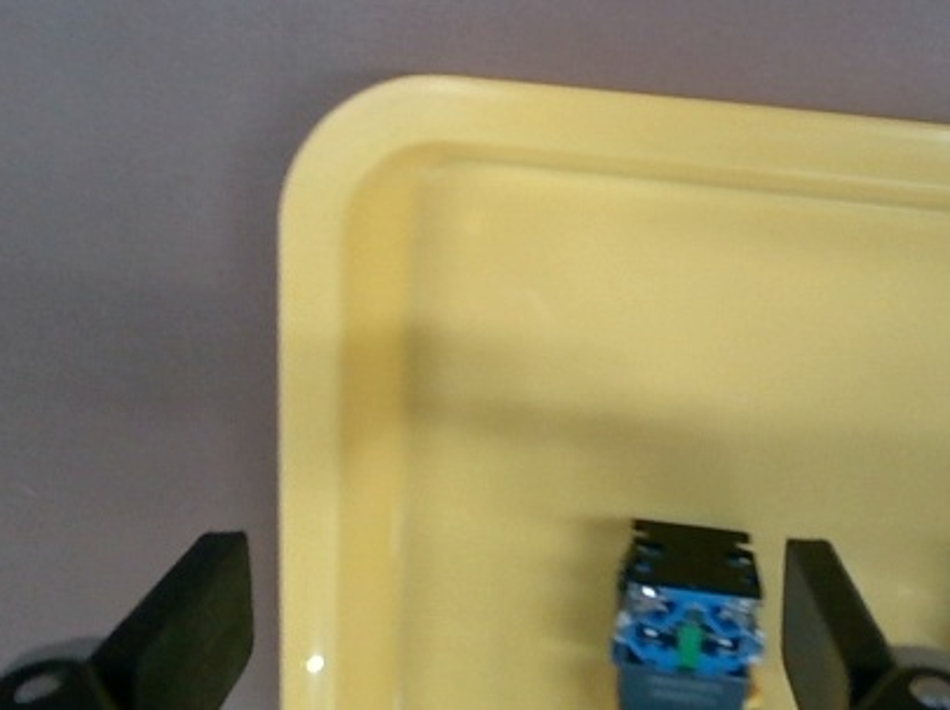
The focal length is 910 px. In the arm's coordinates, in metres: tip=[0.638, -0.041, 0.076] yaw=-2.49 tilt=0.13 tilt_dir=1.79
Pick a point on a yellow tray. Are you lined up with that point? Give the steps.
Yellow tray: pixel (357, 366)
Where the gripper would land: (557, 387)
Offset right in the picture ≈ -0.046 m
Offset up in the picture ≈ 0.014 m
Picture right, in the arm's axes = (cos(yaw), sin(yaw)) = (cos(-2.49), sin(-2.49)) = (-0.795, -0.606)
Picture up, in the arm's axes = (-sin(yaw), cos(yaw)) = (0.606, -0.795)
Move = offset right × picture right + offset up × picture up = -0.046 × (-0.795, -0.606) + 0.014 × (0.606, -0.795) = (0.045, 0.017) m
Target = tip + move = (0.638, -0.041) + (0.045, 0.017) = (0.683, -0.024) m
Length of the move = √(0.045² + 0.017²) = 0.048 m
Lined up (within 0.02 m)? 0.048 ≥ 0.02, so no
